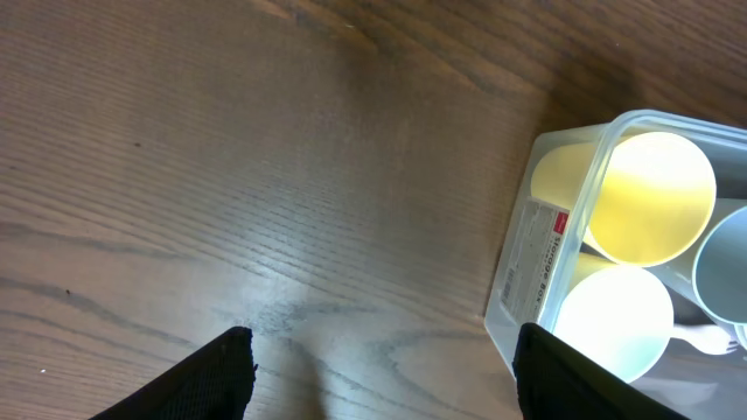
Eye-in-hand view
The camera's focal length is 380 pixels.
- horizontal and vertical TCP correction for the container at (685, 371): 28 centimeters right; 21 centimeters down
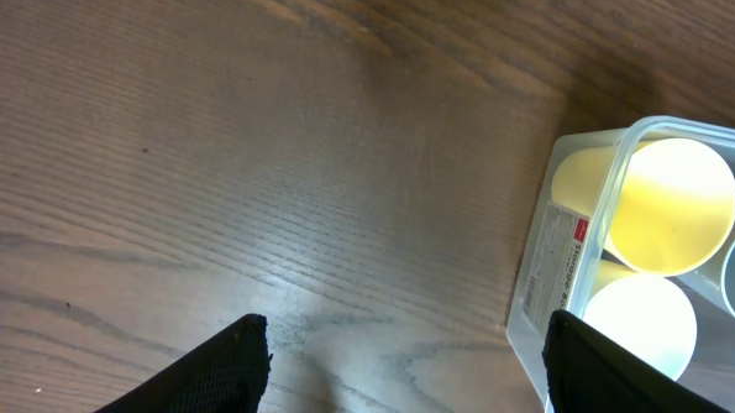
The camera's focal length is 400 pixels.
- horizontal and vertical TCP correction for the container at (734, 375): 29 centimeters right; 22 centimeters down
